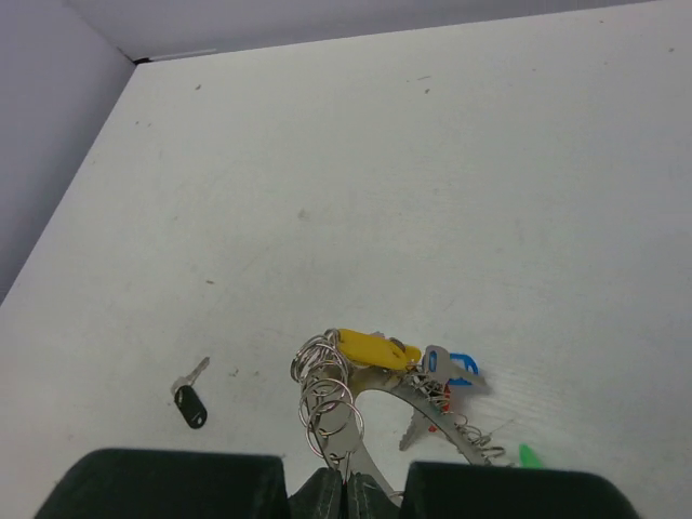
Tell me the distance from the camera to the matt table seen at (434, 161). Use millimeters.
388 mm
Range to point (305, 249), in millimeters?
414 mm
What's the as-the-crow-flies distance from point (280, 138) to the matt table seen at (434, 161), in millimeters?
188 mm
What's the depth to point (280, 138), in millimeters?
484 mm
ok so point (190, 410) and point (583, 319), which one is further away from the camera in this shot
Point (190, 410)
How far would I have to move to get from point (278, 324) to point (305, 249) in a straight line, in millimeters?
77 mm
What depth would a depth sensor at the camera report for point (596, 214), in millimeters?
313 mm
